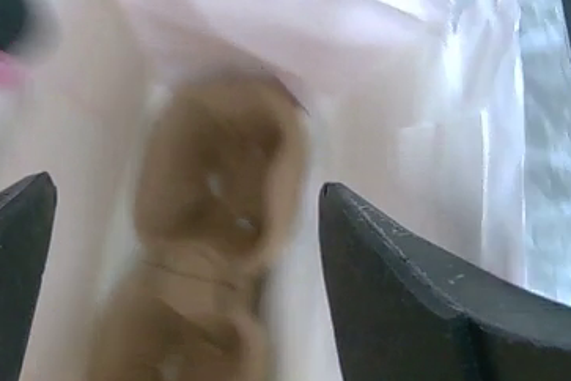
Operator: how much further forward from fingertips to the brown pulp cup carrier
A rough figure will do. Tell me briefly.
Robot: Approx. 3 cm.
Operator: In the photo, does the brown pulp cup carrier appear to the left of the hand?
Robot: Yes
